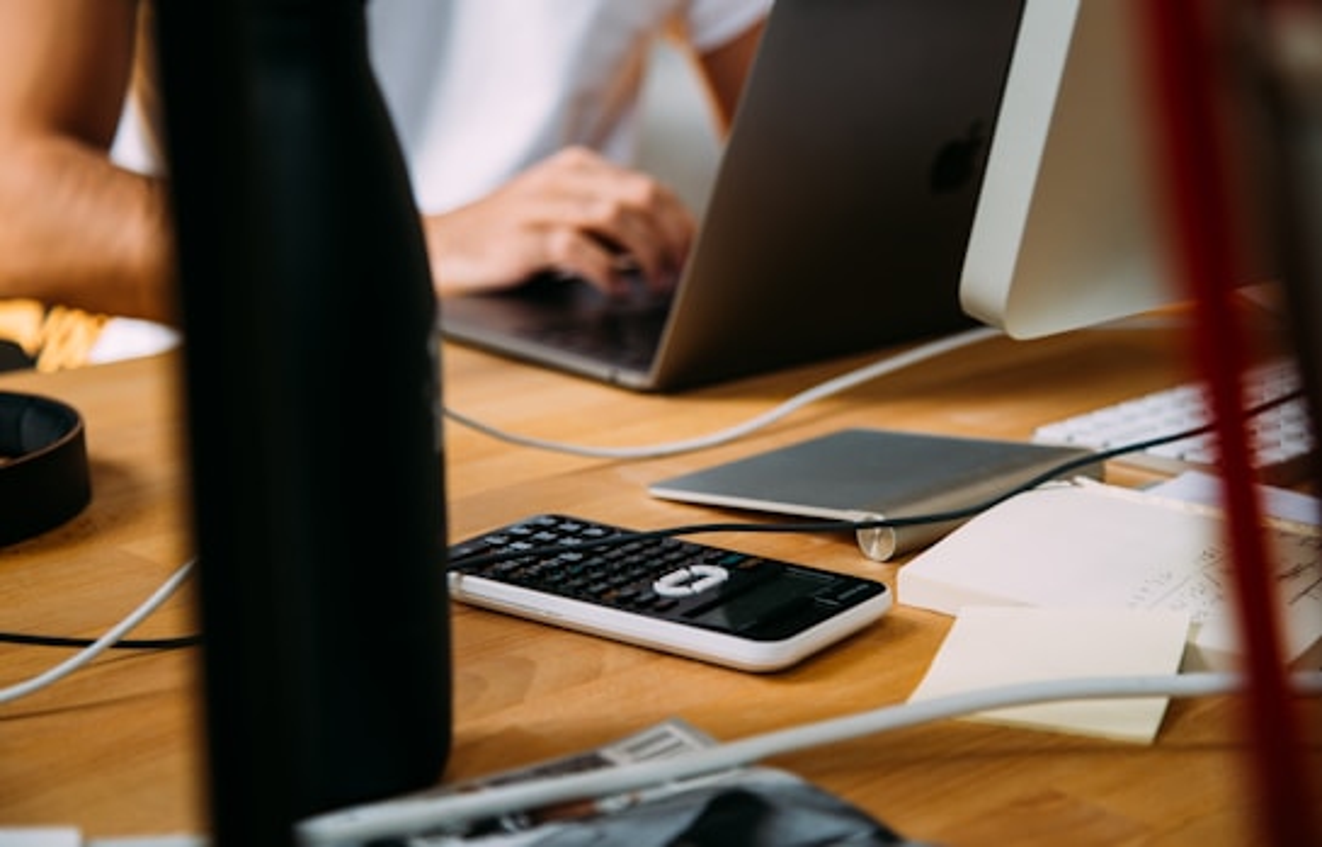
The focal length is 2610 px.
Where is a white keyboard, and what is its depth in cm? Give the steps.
Position in the image: (1189, 413)
Edges: (1034, 433), (1308, 425)
Size in pixels = sqrt((1308 - 1034)**2 + (433 - 425)**2) = 274 px
Real size ~ 15.0 cm
Distance from the camera = focal length * real size / size in pixels = 2610 * 15.0 / 274 = 142.9 cm
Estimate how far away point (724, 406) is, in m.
1.571
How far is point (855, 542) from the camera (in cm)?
129.0
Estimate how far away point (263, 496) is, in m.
0.739
